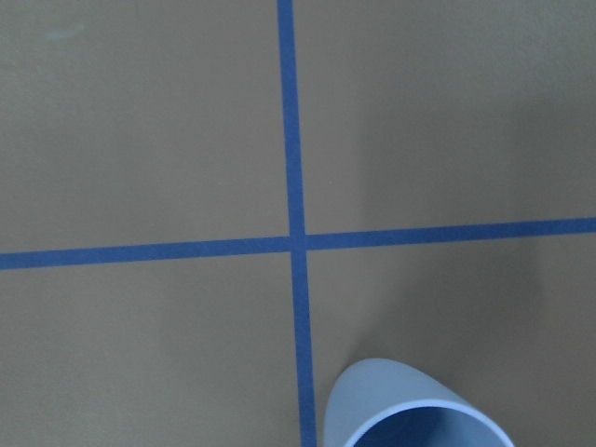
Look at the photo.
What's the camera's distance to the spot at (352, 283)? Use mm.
Estimated at 273 mm.
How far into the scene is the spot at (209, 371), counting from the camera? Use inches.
Around 10.6 in.
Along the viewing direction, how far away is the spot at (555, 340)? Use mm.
The depth is 276 mm.
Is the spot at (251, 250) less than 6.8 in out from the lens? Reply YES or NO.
NO.
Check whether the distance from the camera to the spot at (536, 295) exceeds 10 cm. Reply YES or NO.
YES.
